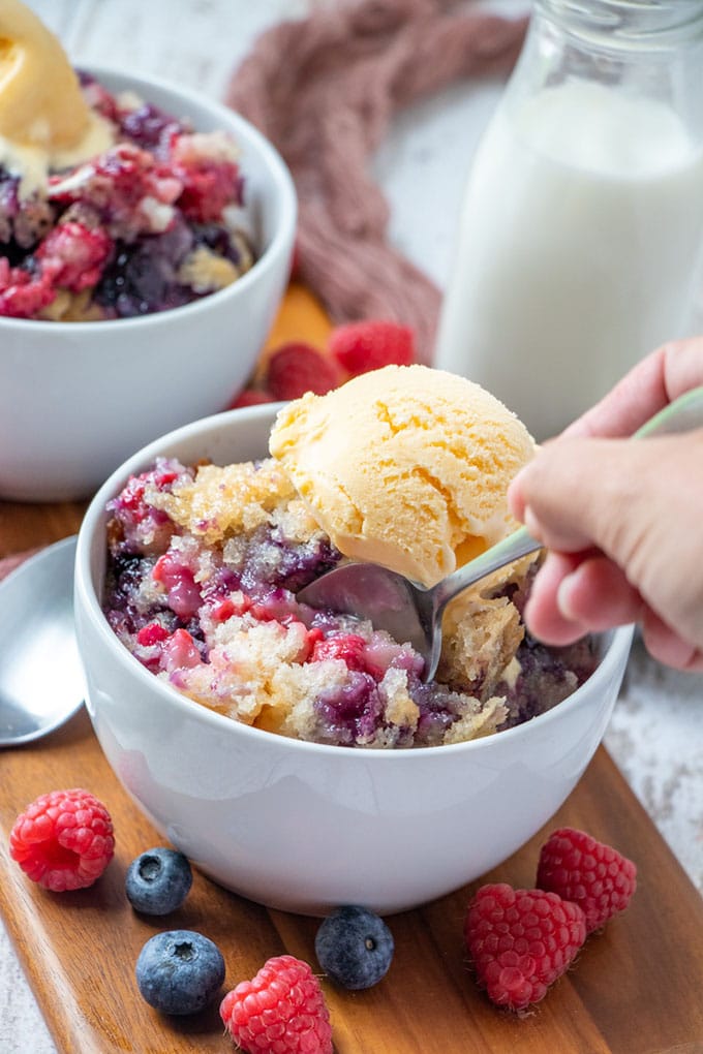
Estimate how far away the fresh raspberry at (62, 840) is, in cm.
52.2
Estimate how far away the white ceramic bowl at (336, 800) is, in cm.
50.3
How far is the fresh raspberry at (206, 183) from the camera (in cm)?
64.4
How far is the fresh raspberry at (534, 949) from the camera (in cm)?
51.5
